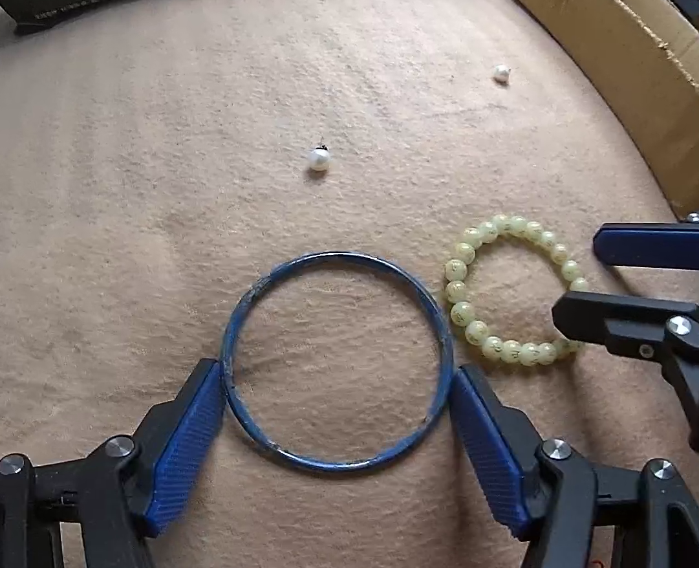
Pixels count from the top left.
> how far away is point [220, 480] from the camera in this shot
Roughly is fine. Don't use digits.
ten centimetres
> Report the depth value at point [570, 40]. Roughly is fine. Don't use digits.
twenty centimetres
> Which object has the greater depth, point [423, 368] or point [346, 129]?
point [346, 129]
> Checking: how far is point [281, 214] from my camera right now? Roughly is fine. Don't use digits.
thirteen centimetres
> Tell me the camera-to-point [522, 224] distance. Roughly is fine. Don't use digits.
fourteen centimetres
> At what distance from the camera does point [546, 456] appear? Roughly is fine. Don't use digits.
seven centimetres
